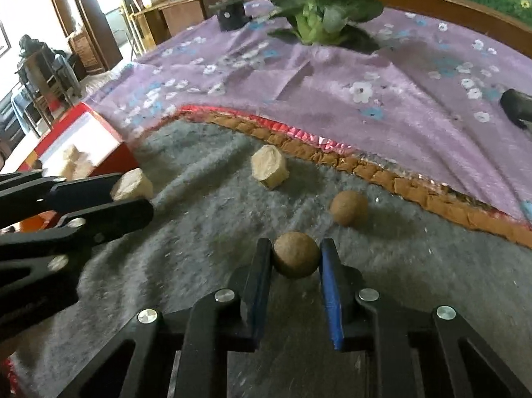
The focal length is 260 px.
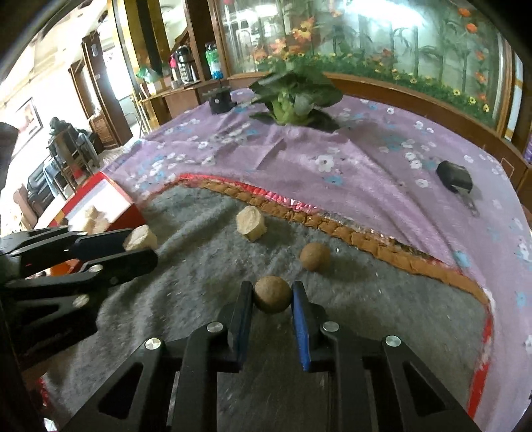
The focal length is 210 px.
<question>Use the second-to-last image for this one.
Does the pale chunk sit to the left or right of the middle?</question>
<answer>Left.</answer>
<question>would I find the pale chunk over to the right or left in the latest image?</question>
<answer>Left.</answer>
